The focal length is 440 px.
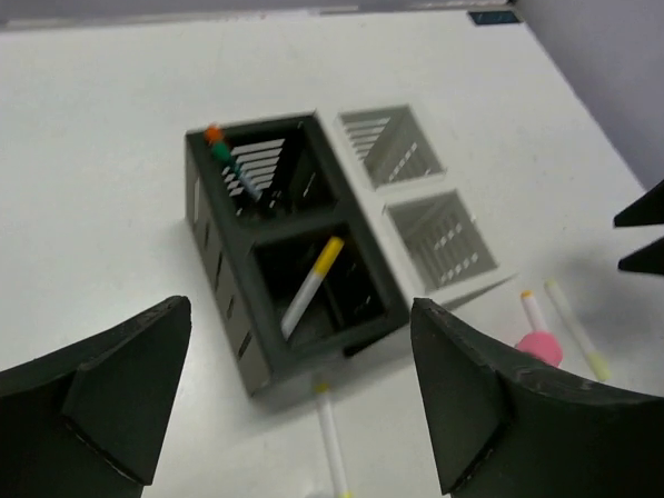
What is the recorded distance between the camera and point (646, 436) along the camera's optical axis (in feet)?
0.155

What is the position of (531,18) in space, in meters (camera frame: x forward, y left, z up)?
(0.808, -0.360, 0.418)

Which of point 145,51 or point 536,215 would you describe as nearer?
point 145,51

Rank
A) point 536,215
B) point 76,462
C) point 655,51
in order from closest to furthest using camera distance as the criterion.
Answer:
point 76,462 → point 536,215 → point 655,51

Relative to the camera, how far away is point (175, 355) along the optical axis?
13.2 cm

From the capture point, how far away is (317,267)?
339mm

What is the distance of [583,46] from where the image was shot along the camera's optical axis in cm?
73.9

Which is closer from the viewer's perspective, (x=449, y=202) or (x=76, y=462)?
(x=76, y=462)

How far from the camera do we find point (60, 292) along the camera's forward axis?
367mm

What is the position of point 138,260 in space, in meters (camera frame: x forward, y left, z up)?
(0.399, 0.180, -0.011)

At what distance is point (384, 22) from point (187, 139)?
0.456m

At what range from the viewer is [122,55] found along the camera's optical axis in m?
0.492

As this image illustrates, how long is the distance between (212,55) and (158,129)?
134 millimetres

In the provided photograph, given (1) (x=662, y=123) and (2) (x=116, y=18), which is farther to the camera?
(1) (x=662, y=123)

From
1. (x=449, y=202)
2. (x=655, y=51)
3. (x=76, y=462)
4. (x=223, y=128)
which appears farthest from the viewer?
(x=655, y=51)

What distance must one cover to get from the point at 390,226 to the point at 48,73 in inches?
15.90

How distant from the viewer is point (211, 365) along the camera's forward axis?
1.246 ft

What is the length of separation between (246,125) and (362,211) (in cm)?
11.2

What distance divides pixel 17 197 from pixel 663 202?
0.618 m

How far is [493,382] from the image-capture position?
0.081m

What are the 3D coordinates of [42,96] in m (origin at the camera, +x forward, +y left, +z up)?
(0.441, 0.300, 0.159)

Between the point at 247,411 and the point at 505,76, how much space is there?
0.616 meters

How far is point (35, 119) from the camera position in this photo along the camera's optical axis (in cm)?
42.7
